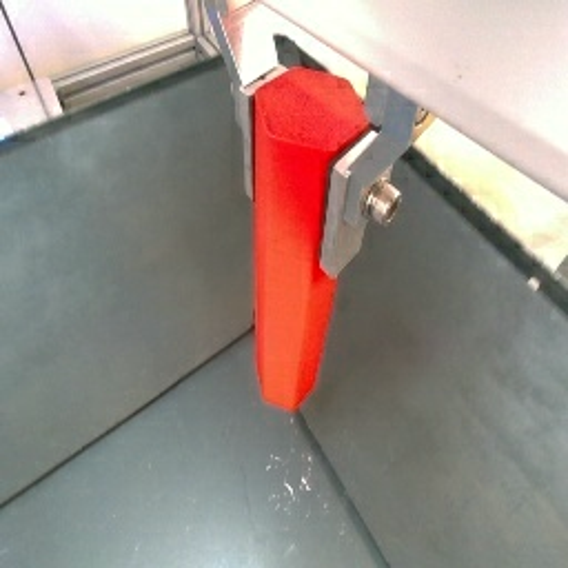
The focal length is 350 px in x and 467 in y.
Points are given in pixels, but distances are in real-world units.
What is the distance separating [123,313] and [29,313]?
0.250 ft

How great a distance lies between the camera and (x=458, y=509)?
0.262m

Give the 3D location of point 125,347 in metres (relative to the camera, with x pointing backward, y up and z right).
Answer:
(-0.340, -0.045, -0.149)

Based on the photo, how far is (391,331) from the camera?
0.303 metres

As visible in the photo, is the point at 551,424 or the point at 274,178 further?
the point at 551,424

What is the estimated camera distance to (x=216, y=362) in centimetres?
38.4

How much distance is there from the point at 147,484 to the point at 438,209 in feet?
1.052

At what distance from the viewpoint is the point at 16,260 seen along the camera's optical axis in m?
0.298

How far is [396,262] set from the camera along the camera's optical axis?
30.7 cm

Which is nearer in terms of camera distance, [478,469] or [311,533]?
[478,469]

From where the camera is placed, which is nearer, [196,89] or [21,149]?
[21,149]

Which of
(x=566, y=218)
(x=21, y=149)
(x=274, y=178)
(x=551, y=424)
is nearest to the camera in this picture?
(x=274, y=178)

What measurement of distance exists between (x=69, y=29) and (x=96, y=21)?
0.054 meters

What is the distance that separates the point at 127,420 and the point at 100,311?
0.089 meters

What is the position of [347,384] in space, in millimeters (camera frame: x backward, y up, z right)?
(-322, -68, 65)

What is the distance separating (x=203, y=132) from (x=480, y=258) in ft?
0.884

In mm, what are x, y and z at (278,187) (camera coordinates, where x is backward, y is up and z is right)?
(-137, 29, 0)

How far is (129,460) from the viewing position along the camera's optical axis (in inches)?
13.16

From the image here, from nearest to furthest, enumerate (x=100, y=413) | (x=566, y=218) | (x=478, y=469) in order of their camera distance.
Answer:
(x=478, y=469) → (x=100, y=413) → (x=566, y=218)

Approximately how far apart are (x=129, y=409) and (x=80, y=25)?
66.5cm

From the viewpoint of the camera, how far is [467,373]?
0.267 m

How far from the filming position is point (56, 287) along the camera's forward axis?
1.022ft

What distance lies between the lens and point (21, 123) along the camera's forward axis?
0.573 m
